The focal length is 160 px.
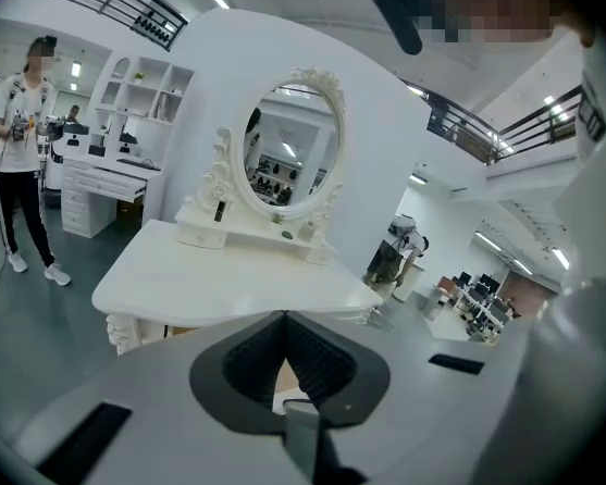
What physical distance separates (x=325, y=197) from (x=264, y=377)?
0.798 m

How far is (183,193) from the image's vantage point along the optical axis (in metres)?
1.417

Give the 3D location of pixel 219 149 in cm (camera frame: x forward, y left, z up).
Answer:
(48.6, 29.6, 33.1)

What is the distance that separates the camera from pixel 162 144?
4.359 ft

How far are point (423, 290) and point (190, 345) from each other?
4652mm

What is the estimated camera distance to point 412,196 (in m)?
3.134

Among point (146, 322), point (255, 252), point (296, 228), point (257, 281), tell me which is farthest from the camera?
point (296, 228)

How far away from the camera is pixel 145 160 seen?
1.241m

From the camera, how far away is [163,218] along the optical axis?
1.526 metres

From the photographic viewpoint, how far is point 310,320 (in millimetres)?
96

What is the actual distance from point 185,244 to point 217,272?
17.3 cm

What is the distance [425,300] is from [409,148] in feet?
12.198

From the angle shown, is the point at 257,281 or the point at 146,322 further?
the point at 257,281

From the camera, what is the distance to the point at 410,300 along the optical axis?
3043mm

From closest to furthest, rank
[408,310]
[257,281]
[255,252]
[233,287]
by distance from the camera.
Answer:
[233,287], [257,281], [255,252], [408,310]

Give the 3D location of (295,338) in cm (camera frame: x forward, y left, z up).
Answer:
(9.5, 0.4, -6.0)

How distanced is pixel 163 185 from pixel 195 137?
67.4cm

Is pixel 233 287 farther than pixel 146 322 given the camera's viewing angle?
Yes

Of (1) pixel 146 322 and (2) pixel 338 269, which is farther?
(2) pixel 338 269

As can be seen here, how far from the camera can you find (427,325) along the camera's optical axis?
229.7cm

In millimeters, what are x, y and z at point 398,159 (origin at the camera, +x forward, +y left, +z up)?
(955, -658, 547)

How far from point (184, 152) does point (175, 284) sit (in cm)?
164.9

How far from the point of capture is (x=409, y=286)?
2751 millimetres
